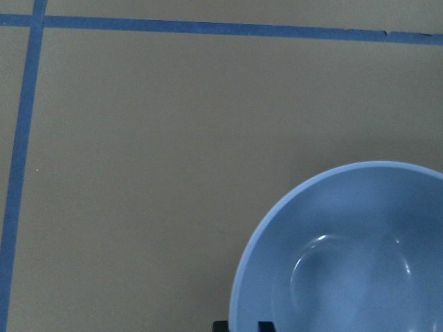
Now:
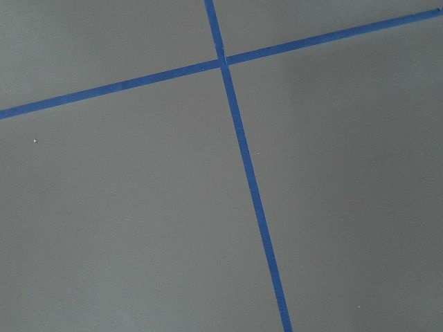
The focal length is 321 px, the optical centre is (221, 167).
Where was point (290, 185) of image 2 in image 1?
[76, 238]
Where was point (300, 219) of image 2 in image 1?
[74, 303]
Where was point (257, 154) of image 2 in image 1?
[41, 172]
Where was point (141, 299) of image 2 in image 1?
out of view
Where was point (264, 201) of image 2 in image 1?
[24, 253]
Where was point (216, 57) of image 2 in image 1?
[31, 13]
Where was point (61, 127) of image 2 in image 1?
out of view
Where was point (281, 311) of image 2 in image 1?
out of view
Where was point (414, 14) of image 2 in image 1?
[348, 31]
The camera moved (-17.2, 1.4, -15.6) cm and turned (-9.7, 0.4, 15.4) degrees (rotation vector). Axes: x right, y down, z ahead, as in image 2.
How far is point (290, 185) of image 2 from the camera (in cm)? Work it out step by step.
In image 1: (76, 238)
Lens distortion: small
With the camera's turn undone = (76, 238) rotated by (9.7, -0.4, -15.4) degrees = (94, 218)
Shift in x = 94 - 290 = -196 px
Pixels from centre = 94 - 221 = -127 px
Depth = (focal length * move right - pixels from centre * move ahead) / shift = (321 * (-17.2) - (-127) * (-15.6)) / (-196) = (-5521.2 - 1981.2) / (-196) = -7502.4 / (-196) = 38.3 cm
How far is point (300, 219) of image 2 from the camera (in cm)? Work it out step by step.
In image 1: (74, 303)
Lens distortion: small
With the camera's turn undone = (74, 303) rotated by (9.7, -0.4, -15.4) degrees = (113, 275)
Shift in x = 113 - 300 = -187 px
Pixels from centre = 113 - 221 = -108 px
Depth = (focal length * move right - pixels from centre * move ahead) / shift = (321 * (-17.2) - (-108) * (-15.6)) / (-187) = (-5521.2 - 1684.8) / (-187) = -7206 / (-187) = 38.5 cm
